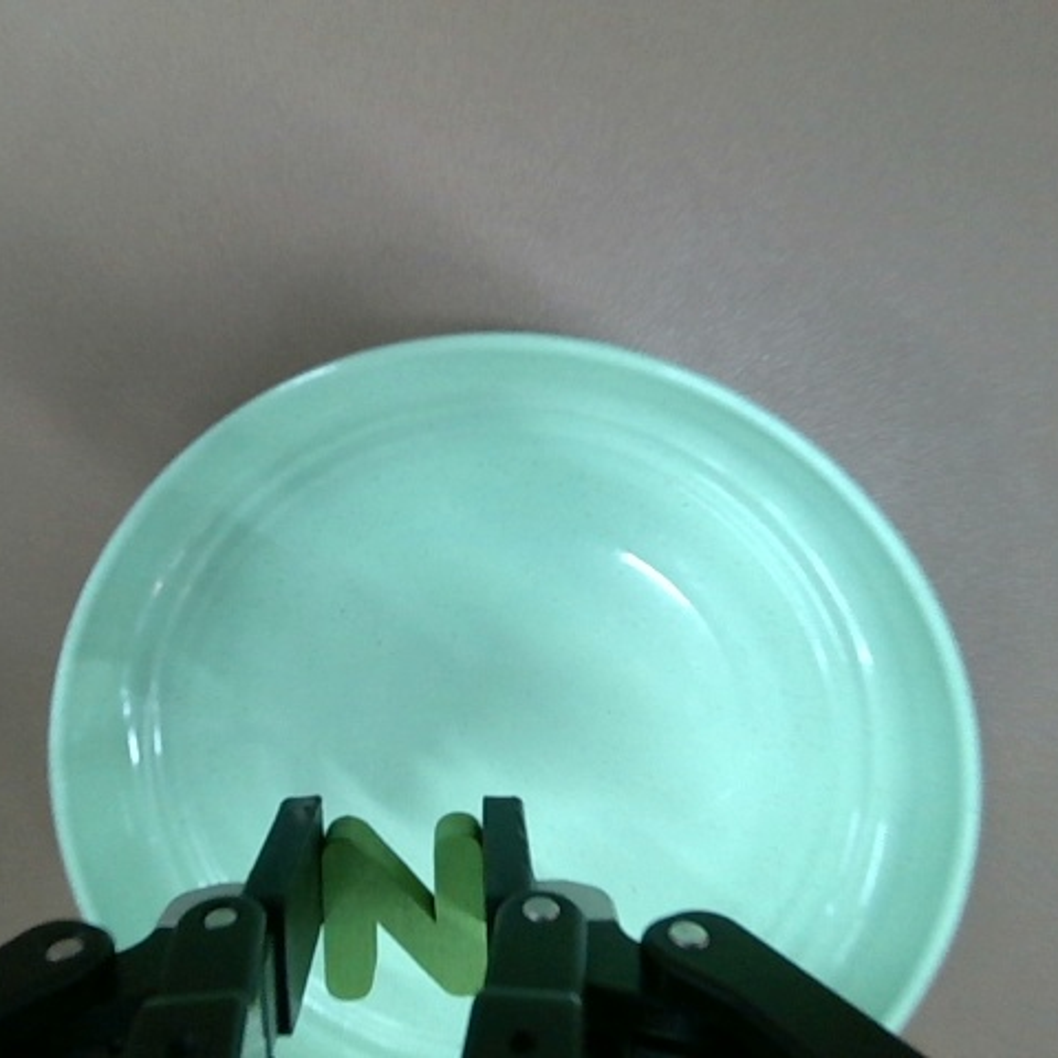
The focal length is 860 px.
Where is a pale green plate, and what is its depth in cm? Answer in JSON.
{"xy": [463, 567], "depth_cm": 19.4}
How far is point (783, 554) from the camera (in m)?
0.183
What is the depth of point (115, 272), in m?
0.194
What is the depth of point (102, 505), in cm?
20.3
